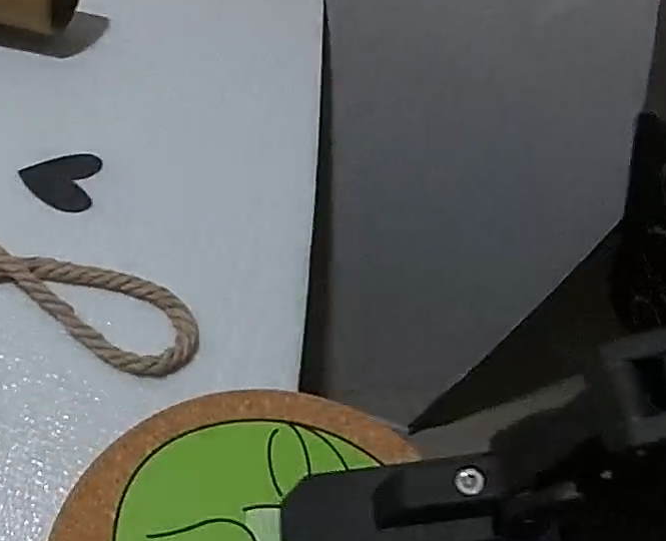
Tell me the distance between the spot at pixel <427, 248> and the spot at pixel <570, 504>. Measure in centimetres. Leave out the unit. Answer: 61.5
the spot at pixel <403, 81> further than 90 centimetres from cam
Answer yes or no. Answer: No
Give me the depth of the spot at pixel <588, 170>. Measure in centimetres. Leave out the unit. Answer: 60.5
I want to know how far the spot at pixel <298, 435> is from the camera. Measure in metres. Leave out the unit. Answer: 0.136
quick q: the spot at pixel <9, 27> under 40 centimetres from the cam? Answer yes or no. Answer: Yes
